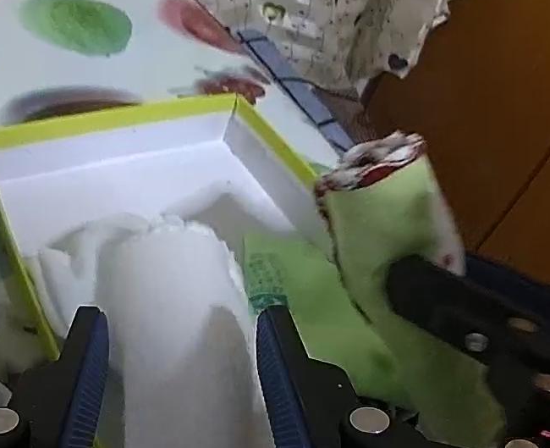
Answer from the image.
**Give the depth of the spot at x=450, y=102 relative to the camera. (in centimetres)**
94.3 cm

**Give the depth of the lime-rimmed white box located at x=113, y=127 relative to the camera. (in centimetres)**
25.7 cm

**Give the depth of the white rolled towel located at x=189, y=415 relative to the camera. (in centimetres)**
11.9 cm

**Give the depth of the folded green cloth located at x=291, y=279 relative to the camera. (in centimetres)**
24.5 cm

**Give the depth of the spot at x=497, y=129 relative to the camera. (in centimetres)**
88.6 cm

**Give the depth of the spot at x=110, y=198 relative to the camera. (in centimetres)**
25.3 cm

